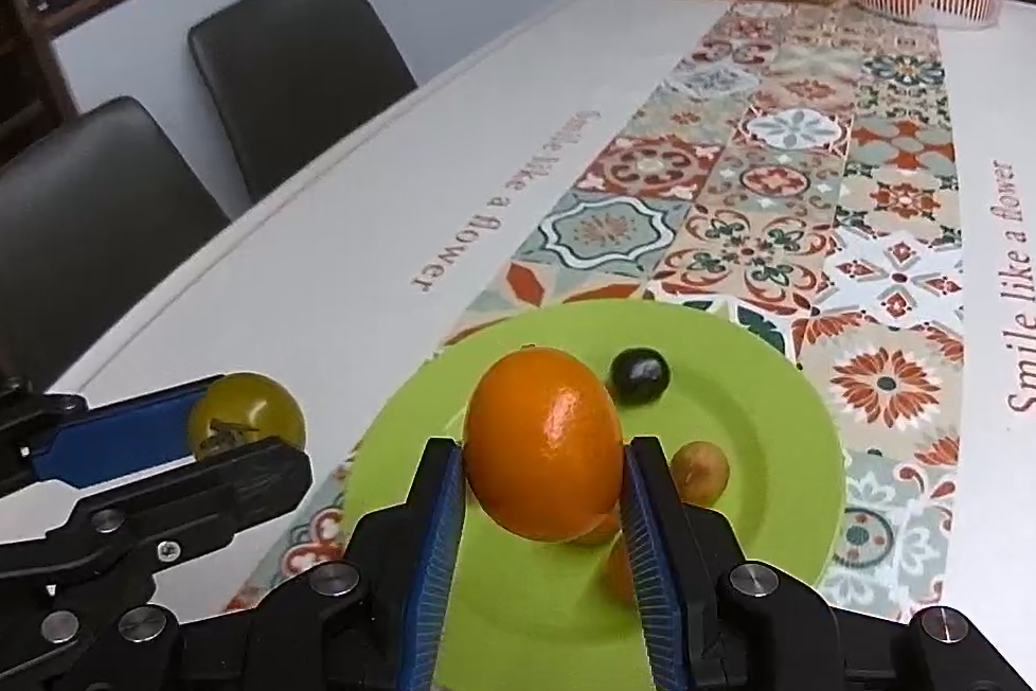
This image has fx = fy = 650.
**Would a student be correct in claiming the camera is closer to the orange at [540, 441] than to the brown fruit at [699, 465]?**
yes

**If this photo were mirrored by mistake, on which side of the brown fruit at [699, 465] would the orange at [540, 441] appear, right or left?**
right

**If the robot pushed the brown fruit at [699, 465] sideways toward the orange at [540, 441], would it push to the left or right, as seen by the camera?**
left

